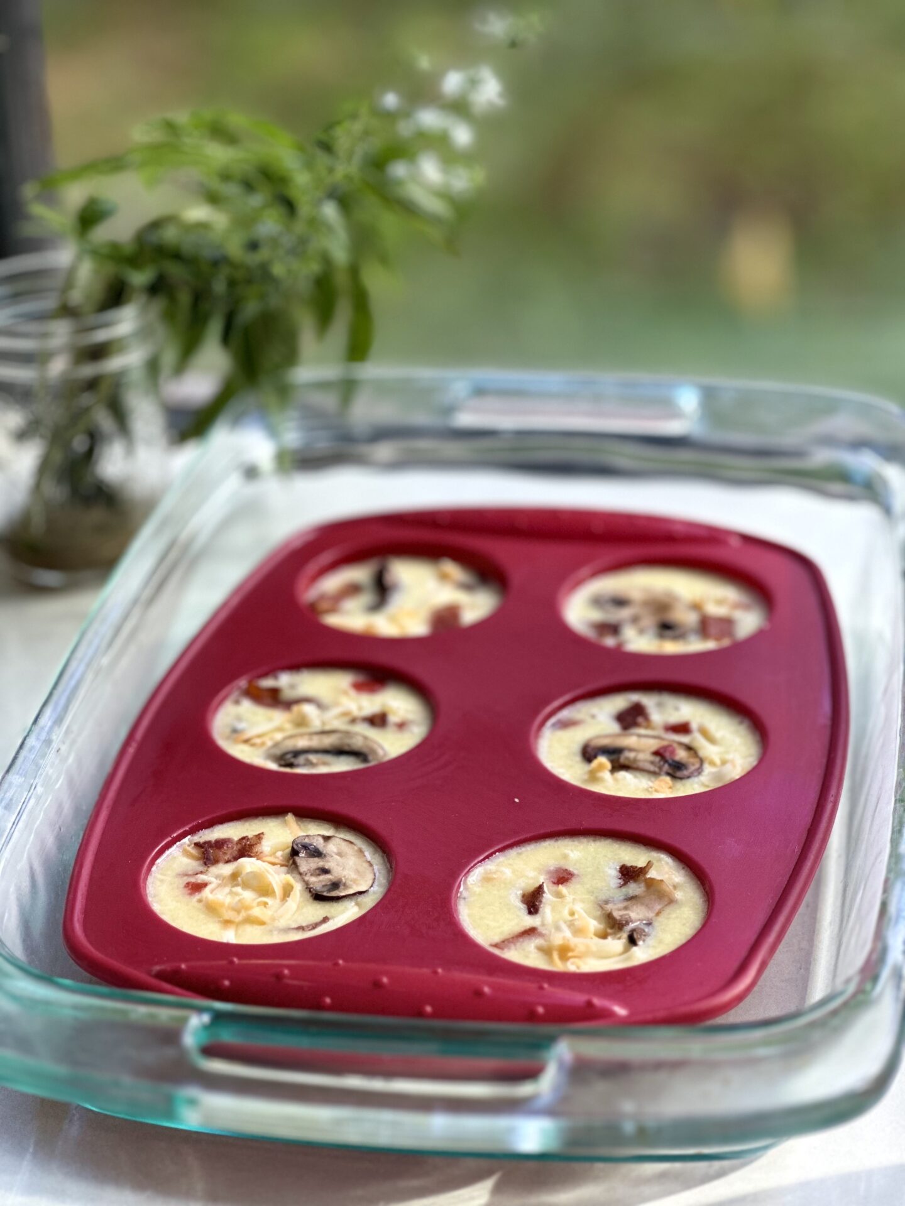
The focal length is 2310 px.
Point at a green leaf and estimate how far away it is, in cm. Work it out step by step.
Location: (359, 321)
Edge pixels: (357, 269), (359, 361)
Size in the image = √((359 − 357)² + (361 − 269)²) = 92 px
Actual size ≈ 3.6 cm
Depth = focal length × actual size / size in the image = 2310 × 3.6 / 92 = 90.4 cm
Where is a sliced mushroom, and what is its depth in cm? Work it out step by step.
Location: (645, 754)
Edge pixels: (584, 744), (702, 764)
Size in the image = √((702 − 584)² + (764 − 744)²) = 120 px
Actual size ≈ 3.8 cm
Depth = focal length × actual size / size in the image = 2310 × 3.8 / 120 = 73.2 cm
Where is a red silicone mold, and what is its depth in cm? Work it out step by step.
Location: (481, 776)
Edge pixels: (76, 860), (843, 709)
Size in the image = √((843 − 76)² + (860 − 709)²) = 782 px
Actual size ≈ 24.1 cm
Depth = focal length × actual size / size in the image = 2310 × 24.1 / 782 = 71.2 cm
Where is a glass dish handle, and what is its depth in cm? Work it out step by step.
Location: (374, 1059)
Edge pixels: (182, 1041), (562, 1073)
Size in the image = √((562 − 182)² + (1073 − 1041)²) = 381 px
Actual size ≈ 9.6 cm
Depth = focal length × actual size / size in the image = 2310 × 9.6 / 381 = 58.2 cm
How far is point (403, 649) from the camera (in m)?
0.793
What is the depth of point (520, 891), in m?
0.672
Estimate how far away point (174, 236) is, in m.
0.866
